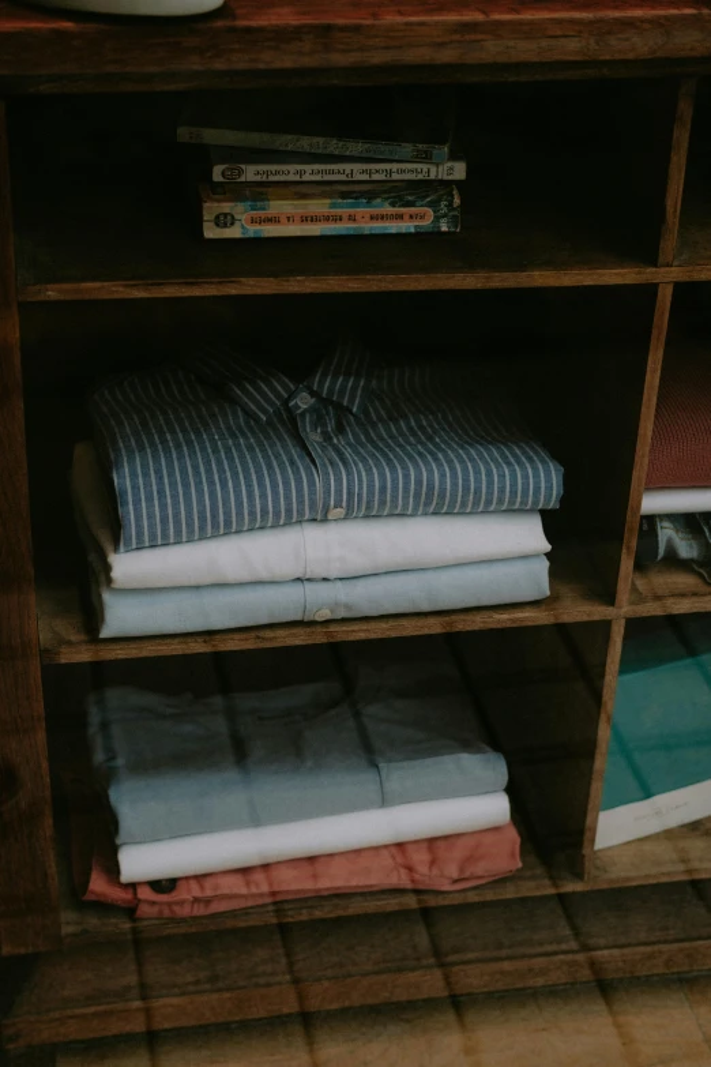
The spot at column 373, row 731 is how far from the camera? Say it as you would aloud.
One hundred thirty-eight centimetres.
The spot at column 98, row 784 is how far from the camera? Say it as you would aloud.
One hundred thirty-four centimetres.
The stack of folded clothing located at column 305, row 493 is how far from the camera? Say it as you would aloud.
One hundred twenty-three centimetres.
The folded pink garment located at column 297, row 872 is how far from the camera? Say it as you would aloud.
One hundred thirty-six centimetres.
